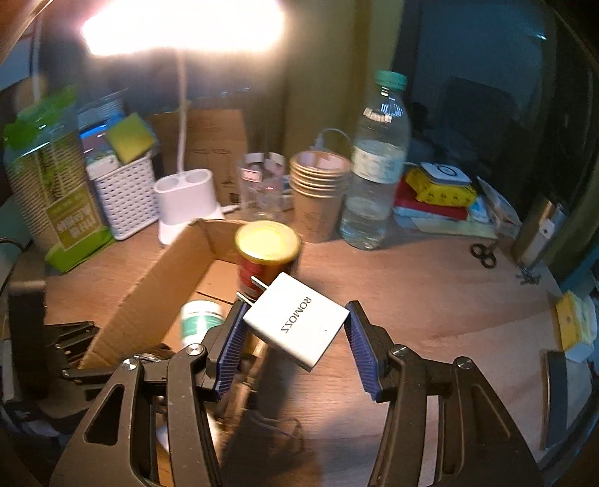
**Robot gripper fingers open to 27 millimetres: is the yellow lid too wide to fit between them?**
Yep

**In the displayed image, does the white charger lie down or up relative to the box @ (217, 141)?**
Down

**If the box @ (217, 141) stays put, does the white charger need a nudge closer to the camera or farther from the camera to meet it?**
Farther

**To land on the yellow lid, should the white charger move up or down on screen?**
Up

